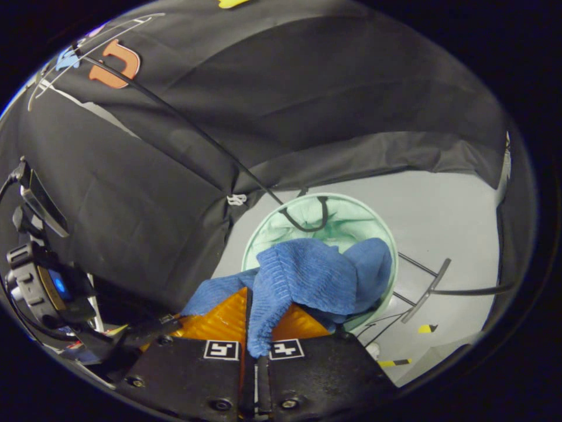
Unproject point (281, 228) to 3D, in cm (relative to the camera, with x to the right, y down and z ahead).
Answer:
(0.1, 4.4, 42.7)

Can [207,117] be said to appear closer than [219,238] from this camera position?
Yes

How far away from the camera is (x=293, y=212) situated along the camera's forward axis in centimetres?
40.7

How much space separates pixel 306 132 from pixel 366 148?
0.262 metres

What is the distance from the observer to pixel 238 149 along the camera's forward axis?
765 mm

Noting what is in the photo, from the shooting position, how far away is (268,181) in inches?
35.84

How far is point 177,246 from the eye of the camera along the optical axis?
1.039m

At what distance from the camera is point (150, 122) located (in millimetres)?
623

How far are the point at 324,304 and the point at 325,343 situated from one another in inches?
1.93

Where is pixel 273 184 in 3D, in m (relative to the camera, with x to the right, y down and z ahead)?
(-0.034, -0.148, 0.916)

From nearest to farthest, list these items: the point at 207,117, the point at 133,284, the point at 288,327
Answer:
the point at 288,327, the point at 207,117, the point at 133,284

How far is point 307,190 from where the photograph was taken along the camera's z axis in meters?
0.907

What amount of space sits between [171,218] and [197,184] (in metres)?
0.285

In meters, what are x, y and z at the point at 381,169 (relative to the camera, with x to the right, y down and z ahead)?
(0.424, -0.195, 0.687)

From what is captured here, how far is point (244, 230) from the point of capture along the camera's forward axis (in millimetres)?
1063

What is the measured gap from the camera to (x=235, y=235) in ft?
3.605

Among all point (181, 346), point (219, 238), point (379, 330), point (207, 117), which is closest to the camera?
point (181, 346)

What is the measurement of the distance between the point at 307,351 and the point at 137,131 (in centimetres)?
107.8

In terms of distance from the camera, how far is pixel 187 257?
1.065m

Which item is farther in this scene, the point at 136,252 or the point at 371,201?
the point at 136,252

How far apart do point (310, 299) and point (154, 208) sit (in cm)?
110.3

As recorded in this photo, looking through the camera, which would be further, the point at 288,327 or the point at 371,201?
the point at 371,201

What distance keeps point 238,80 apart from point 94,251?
117.4 cm
